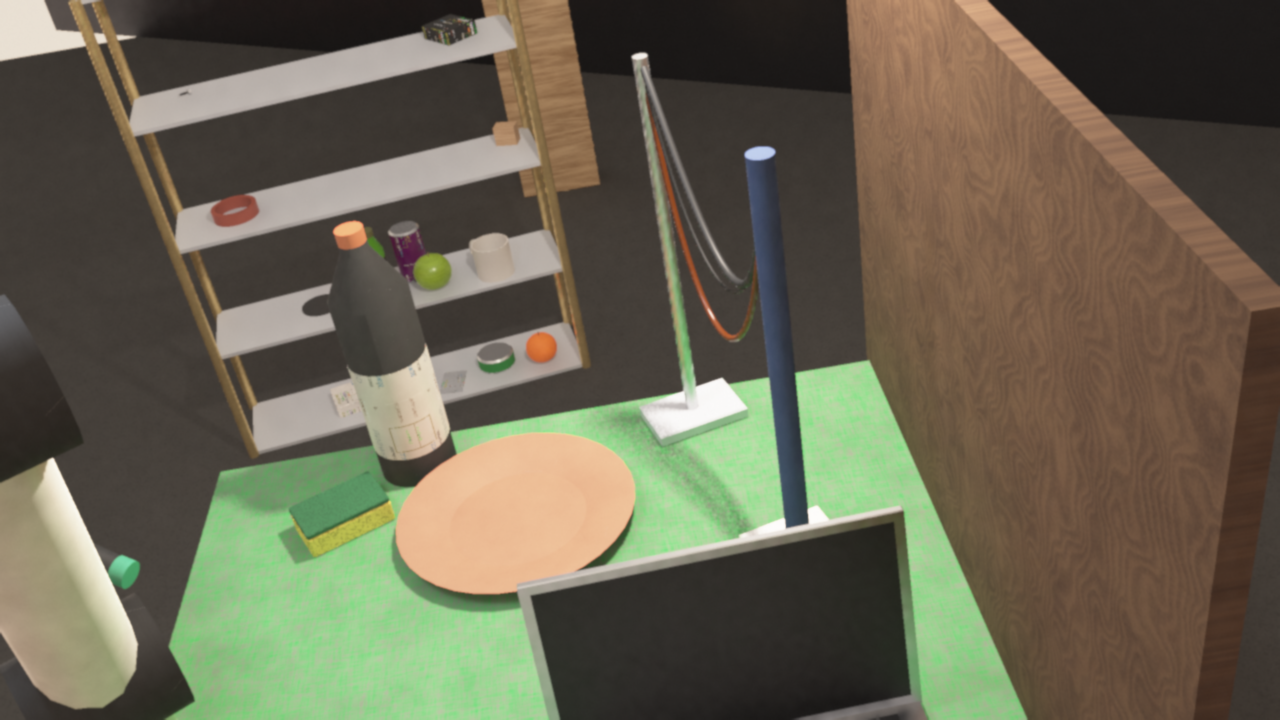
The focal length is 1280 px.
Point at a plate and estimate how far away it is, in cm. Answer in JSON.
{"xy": [515, 512], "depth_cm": 138.6}
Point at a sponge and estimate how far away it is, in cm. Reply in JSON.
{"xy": [341, 513], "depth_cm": 138.3}
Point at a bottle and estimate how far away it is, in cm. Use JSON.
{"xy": [388, 361], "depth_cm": 136.2}
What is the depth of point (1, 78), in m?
5.351
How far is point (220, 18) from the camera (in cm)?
522.9
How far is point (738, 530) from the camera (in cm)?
131.6
